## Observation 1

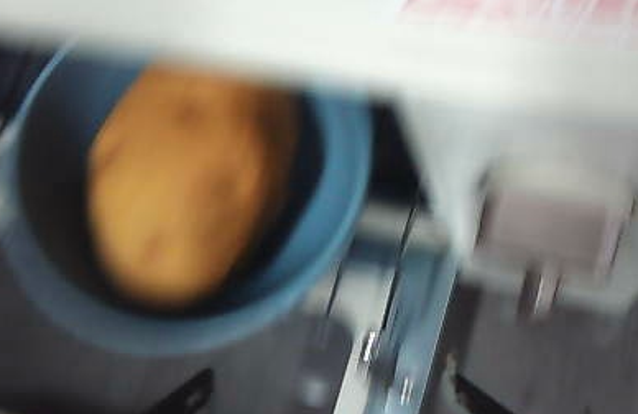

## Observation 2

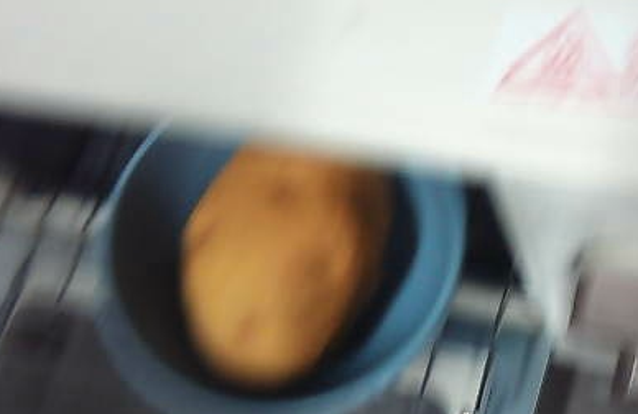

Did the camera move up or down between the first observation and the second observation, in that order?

up

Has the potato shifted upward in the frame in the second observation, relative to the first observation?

no

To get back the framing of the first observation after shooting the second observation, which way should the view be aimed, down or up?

down

